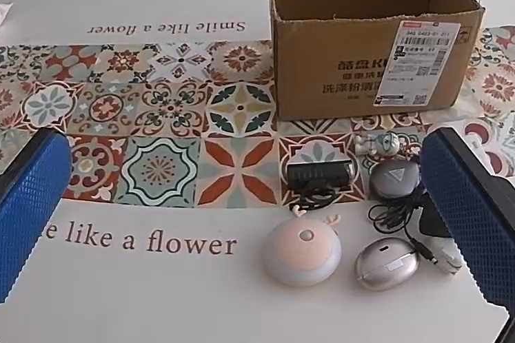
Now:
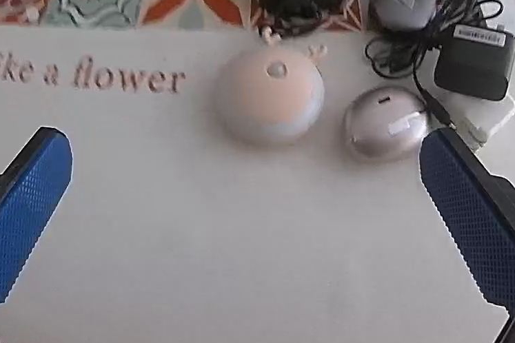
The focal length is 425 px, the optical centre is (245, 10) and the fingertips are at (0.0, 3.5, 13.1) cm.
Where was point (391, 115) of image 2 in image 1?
[389, 257]
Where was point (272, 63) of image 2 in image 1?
[303, 230]
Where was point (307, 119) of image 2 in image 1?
[330, 267]
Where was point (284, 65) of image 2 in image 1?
[311, 231]
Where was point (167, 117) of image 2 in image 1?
[225, 272]
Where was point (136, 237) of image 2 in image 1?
out of view
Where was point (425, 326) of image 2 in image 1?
out of view
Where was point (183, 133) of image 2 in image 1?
[237, 282]
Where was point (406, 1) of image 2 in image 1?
[396, 176]
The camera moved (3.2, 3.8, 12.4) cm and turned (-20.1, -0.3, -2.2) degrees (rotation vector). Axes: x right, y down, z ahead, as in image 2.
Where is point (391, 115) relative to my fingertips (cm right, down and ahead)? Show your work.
Match in image 1: (389, 257)
Lens distortion: too large to triangulate
Estimated depth ≈ 25.5 cm
Right of the camera ≈ 9.3 cm
Down from the camera ≈ 6.7 cm
Offset = (right, down, depth) - fingertips = (9.3, 6.7, 25.5) - (0.0, 3.5, 13.1) = (9.3, 3.2, 12.4) cm
Between the fingers? no
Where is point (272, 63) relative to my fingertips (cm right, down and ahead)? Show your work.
Match in image 1: (303, 230)
Lens distortion: too large to triangulate
Estimated depth ≈ 27.9 cm
Right of the camera = (x - centre x) × depth / focal length = (272 - 245) × 27.9 / 425 = 1.8 cm
Down from the camera = (y - centre y) × depth / focal length = (63 - 10) × 27.9 / 425 = 3.5 cm
Offset = (right, down, depth) - fingertips = (1.8, 3.5, 27.9) - (0.0, 3.5, 13.1) = (1.8, 0.0, 14.8) cm
Between the fingers? no
